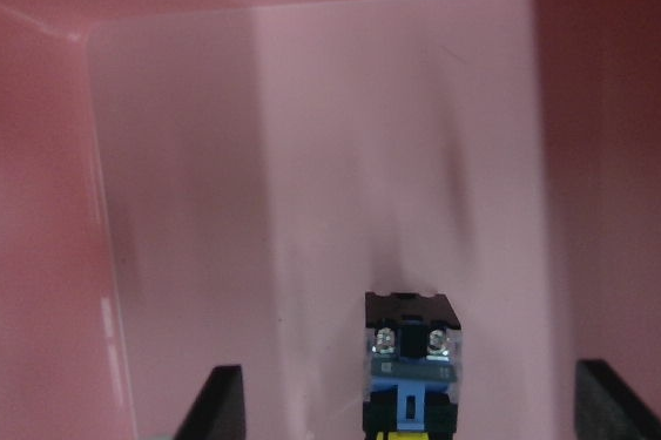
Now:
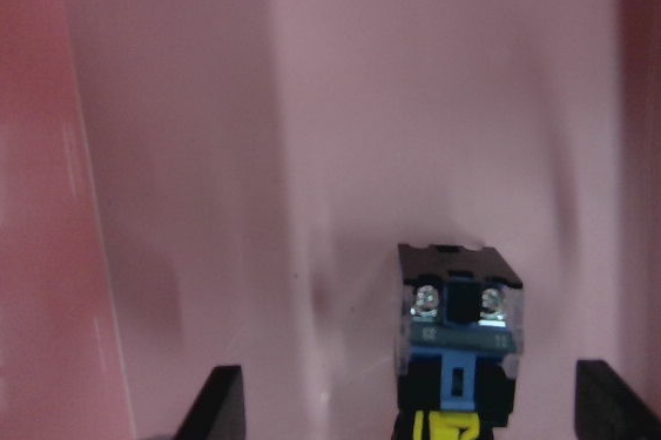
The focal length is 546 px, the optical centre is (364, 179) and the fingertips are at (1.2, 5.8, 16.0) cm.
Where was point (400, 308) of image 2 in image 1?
[365, 346]
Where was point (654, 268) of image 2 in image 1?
[578, 309]
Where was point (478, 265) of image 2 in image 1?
[427, 311]
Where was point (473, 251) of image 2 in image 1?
[427, 298]
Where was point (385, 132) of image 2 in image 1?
[354, 200]
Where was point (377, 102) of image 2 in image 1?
[347, 176]
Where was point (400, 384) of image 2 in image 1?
[364, 410]
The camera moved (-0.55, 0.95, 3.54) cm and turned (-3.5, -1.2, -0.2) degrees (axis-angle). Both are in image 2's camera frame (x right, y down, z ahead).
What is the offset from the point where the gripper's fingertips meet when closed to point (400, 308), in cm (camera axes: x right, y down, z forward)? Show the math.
Same point in image 1: (365, 346)
Lens distortion: small
Corrected for the turn = (365, 346) rotated by (3.5, 1.2, 0.2) degrees = (376, 310)
Disparity in x = 376 - 400 = -24 px
Pixels from centre = 376 - 364 = 12 px
Depth = (focal length * move right - pixels from centre * move ahead) / disparity = (546 * (-0.55) - 12 * 3.54) / (-24) = (-300.3 - 42.48) / (-24) = -342.78 / (-24) = 14.3 cm
Right of the camera = (x - centre x) * depth / focal length = (400 - 364) * 14.3 / 546 = 0.9 cm
Down from the camera = (y - centre y) * depth / focal length = (308 - 179) * 14.3 / 546 = 3.4 cm
From the fingertips = (right, down, depth) - fingertips = (0.9, 3.4, 14.3) - (1.2, 5.8, 16.0) = (-0.3, -2.4, -1.7) cm
Between the fingers? no
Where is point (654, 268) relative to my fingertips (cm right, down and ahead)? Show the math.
Same point in image 1: (578, 309)
Lens distortion: small
Corrected for the turn = (578, 309) rotated by (3.5, 1.2, 0.2) degrees = (588, 276)
Disparity in x = 588 - 654 = -66 px
Pixels from centre = 588 - 364 = 224 px
Depth = (focal length * move right - pixels from centre * move ahead) / disparity = (546 * (-0.55) - 224 * 3.54) / (-66) = (-300.3 - 792.96) / (-66) = -1093.26 / (-66) = 16.6 cm
Right of the camera = (x - centre x) * depth / focal length = (654 - 364) * 16.6 / 546 = 8.8 cm
Down from the camera = (y - centre y) * depth / focal length = (268 - 179) * 16.6 / 546 = 2.7 cm
From the fingertips = (right, down, depth) - fingertips = (8.8, 2.7, 16.6) - (1.2, 5.8, 16.0) = (7.6, -3.1, 0.6) cm
Between the fingers? no
